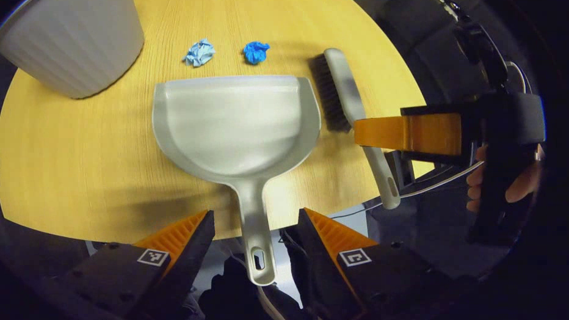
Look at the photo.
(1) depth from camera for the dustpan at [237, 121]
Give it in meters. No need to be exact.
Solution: 0.22 m
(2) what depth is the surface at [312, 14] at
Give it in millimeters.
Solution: 296 mm
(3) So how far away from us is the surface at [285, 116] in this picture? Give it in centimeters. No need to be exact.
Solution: 24 cm
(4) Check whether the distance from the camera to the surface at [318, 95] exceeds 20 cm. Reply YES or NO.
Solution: YES
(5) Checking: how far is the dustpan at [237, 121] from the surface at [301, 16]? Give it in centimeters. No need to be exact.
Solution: 29 cm
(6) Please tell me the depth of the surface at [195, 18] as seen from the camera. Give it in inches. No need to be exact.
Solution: 9 in
